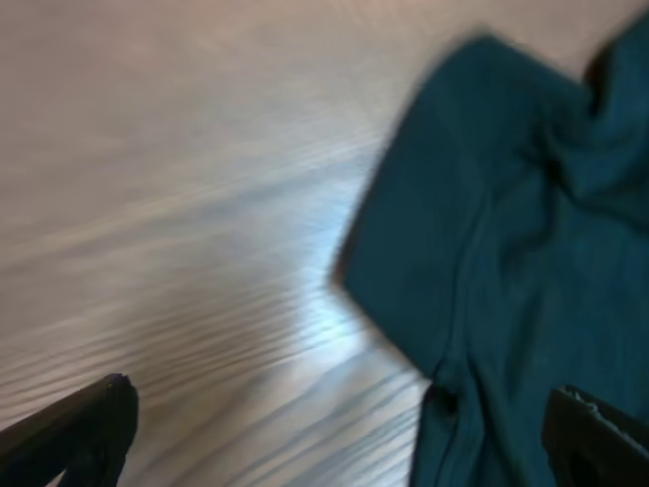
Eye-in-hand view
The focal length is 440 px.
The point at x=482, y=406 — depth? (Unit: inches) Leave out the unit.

8.9

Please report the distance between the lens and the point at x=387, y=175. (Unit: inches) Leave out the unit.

9.3

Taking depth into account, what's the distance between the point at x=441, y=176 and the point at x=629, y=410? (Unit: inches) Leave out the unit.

6.5

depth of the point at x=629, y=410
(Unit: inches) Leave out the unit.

9.1

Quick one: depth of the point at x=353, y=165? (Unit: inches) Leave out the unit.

9.6

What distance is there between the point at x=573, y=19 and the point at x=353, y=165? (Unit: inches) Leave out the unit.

6.8

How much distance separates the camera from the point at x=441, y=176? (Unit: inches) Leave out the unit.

9.3

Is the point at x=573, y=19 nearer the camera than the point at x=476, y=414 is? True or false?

False

